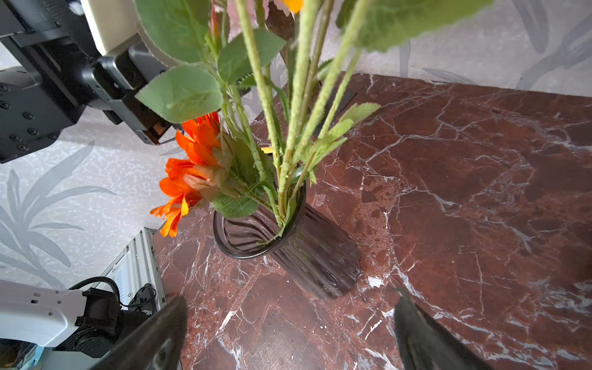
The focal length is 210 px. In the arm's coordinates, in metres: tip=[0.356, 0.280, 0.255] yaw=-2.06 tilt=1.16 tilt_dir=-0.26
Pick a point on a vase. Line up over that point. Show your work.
Vase: at (315, 251)
Spot straight below the gripper: (377, 335)
Offset right in the image ≈ -0.028 m
Offset up in the image ≈ 0.065 m
Image right, in the arm's axes = (cos(yaw), sin(yaw)) = (cos(-2.06), sin(-2.06)) = (-0.470, -0.883)
Image up, in the arm's axes = (-sin(yaw), cos(yaw)) = (0.883, -0.470)
Move = offset right · image right + offset up · image up = -0.028 · (-0.470, -0.883) + 0.065 · (0.883, -0.470) = (0.071, -0.006) m
Goal = tip + move = (0.356, 0.280) + (0.071, -0.006) = (0.427, 0.274) m
Length of the move = √(0.071² + (-0.006)²) = 0.071 m
Lined up already (within 0.02 m)? 0.071 ≥ 0.02, so no
